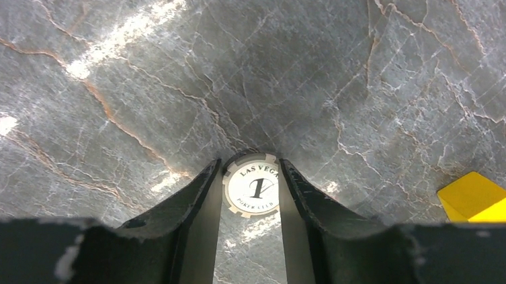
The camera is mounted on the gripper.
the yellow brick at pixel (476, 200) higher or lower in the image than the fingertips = lower
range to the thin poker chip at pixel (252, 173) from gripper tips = 0.004 m
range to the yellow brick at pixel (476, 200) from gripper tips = 0.123 m
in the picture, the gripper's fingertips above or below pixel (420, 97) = below
